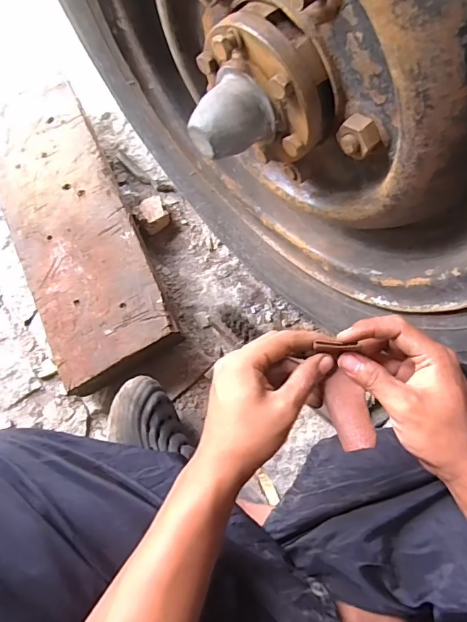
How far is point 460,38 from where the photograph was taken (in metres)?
0.232

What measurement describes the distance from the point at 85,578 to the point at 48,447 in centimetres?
10.6

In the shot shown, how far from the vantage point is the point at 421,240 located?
41.3 cm

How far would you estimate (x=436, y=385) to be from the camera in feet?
1.129

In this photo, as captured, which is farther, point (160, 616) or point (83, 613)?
point (83, 613)

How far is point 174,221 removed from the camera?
721mm

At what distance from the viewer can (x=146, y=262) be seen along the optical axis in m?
0.577

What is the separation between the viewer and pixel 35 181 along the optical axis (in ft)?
2.099

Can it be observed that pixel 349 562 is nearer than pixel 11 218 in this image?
Yes

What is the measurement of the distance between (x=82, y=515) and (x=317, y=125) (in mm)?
346

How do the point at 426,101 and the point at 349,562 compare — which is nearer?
the point at 426,101

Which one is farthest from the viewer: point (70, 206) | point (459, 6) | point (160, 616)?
point (70, 206)

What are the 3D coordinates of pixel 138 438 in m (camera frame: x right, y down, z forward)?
(-0.100, 0.134, 0.475)

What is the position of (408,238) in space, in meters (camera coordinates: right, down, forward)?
(0.166, -0.069, 0.428)

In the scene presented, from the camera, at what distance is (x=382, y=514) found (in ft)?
1.334

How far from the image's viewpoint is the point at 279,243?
1.802 feet

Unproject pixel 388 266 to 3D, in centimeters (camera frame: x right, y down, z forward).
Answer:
(15.1, -4.3, 44.1)

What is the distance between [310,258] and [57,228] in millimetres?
341

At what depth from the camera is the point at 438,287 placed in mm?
370

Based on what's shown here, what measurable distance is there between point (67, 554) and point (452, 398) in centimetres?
30.8

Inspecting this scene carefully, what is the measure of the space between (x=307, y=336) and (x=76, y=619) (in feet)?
0.868

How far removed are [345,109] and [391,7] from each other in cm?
9.6

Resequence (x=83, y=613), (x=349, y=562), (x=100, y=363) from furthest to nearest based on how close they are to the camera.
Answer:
(x=100, y=363) > (x=349, y=562) > (x=83, y=613)
